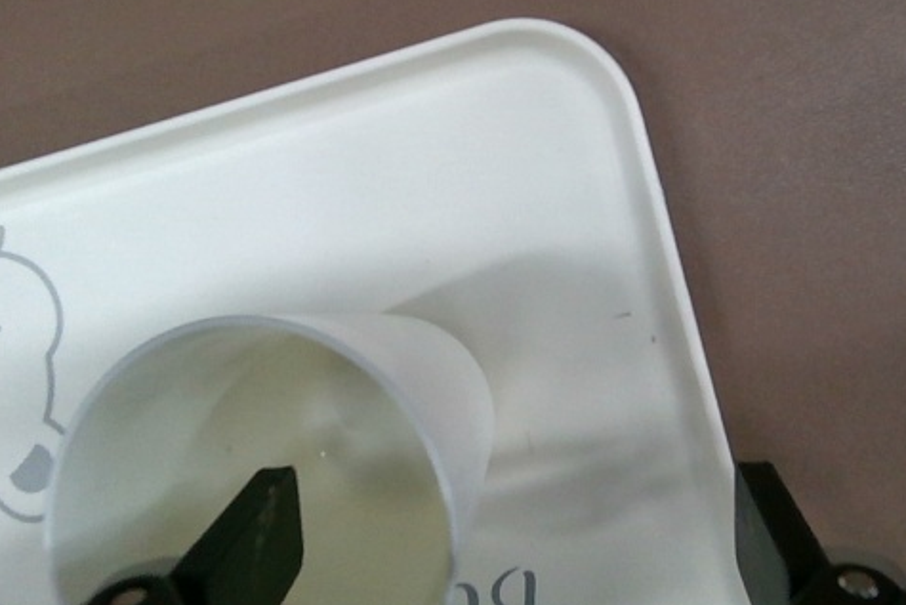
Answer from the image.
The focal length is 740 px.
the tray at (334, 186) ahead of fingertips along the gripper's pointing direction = 5.8 centimetres
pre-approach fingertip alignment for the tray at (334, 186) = 5.5 centimetres left; 6.0 centimetres up
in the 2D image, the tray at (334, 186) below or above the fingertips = above
